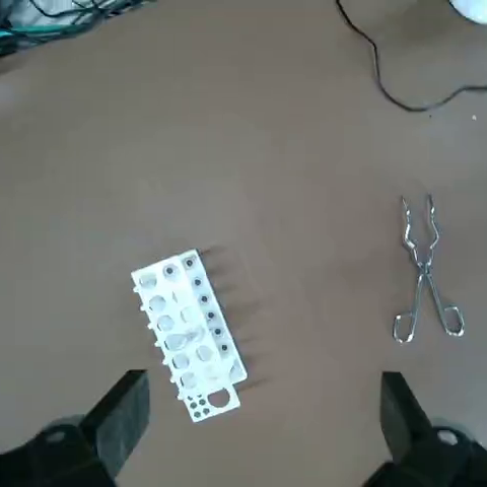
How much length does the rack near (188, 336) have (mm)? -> 223 millimeters.
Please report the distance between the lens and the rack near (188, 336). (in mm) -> 530 millimeters.
